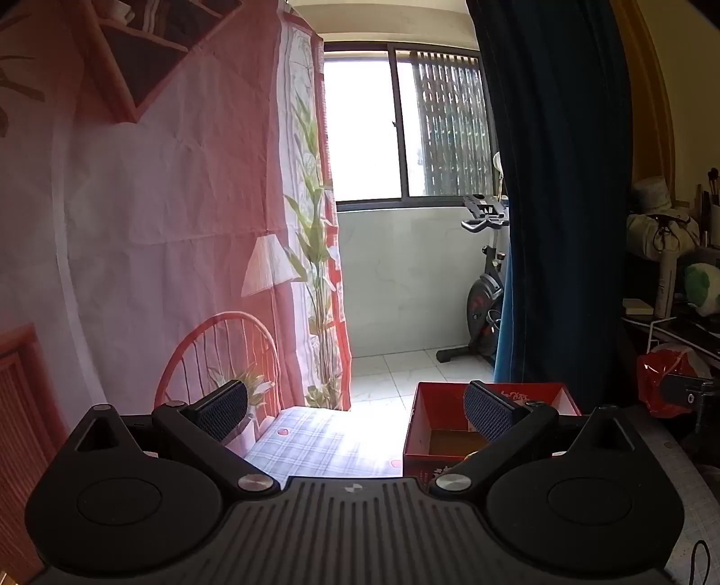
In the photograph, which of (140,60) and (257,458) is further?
(257,458)

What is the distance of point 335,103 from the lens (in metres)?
2.049

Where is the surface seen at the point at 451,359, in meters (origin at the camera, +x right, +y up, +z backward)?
(0.640, -0.365, -2.150)

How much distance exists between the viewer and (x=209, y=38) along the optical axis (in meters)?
0.454

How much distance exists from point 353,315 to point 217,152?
1811 mm

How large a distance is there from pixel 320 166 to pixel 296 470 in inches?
35.02

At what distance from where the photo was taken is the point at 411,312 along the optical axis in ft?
7.643

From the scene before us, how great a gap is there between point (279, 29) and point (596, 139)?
0.844m

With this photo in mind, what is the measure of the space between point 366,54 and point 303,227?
1.931 metres

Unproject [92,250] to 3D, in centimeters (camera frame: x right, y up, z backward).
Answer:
(-32.7, 6.7, -32.3)

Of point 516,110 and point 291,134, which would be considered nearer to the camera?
point 516,110

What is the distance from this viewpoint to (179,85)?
420 mm

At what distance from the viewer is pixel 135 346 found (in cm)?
39.6

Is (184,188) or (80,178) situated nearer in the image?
(80,178)

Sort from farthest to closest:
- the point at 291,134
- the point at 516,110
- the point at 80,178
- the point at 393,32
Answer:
the point at 393,32, the point at 291,134, the point at 516,110, the point at 80,178

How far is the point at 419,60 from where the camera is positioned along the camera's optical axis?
2001 mm

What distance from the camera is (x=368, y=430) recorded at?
721 millimetres

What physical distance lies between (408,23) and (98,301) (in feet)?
8.351

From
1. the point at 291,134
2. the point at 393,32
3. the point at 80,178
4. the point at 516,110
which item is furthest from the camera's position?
the point at 393,32

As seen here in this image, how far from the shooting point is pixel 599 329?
0.586 meters

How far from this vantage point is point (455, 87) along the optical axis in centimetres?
208.1

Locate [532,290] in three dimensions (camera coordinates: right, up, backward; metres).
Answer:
(0.374, 0.030, -0.638)

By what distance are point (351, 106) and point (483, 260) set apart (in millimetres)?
1428
